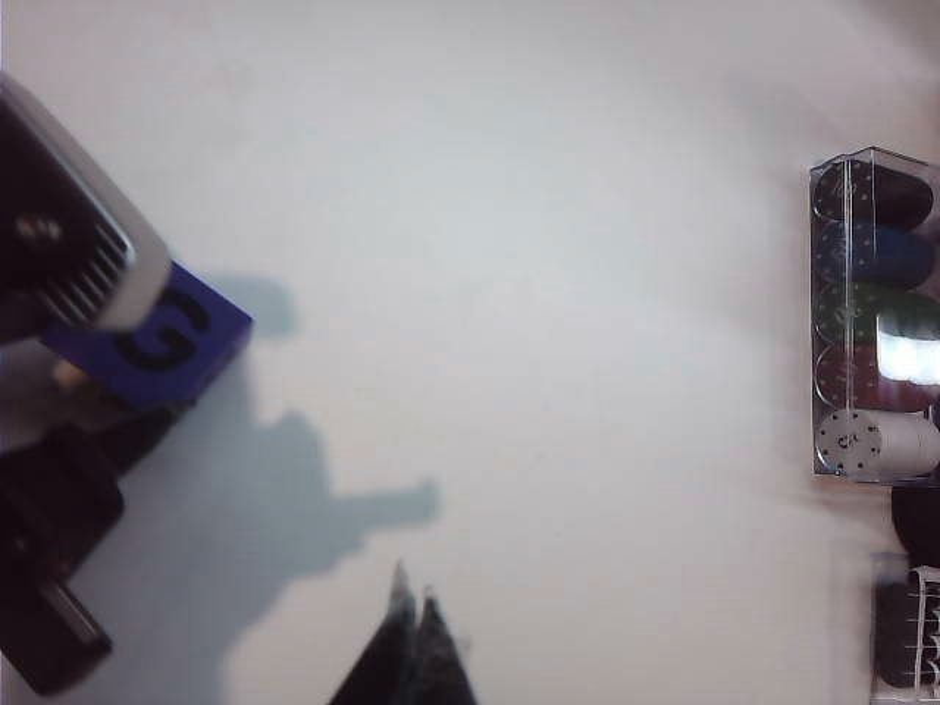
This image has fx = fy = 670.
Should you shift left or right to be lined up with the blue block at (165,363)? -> Left
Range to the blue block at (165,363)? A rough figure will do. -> Around 245 millimeters
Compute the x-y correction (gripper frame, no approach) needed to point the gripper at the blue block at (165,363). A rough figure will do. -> 108 millimeters to the left, 50 millimeters down
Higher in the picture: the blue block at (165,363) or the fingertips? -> The blue block at (165,363)
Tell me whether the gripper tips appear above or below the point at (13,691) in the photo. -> Above
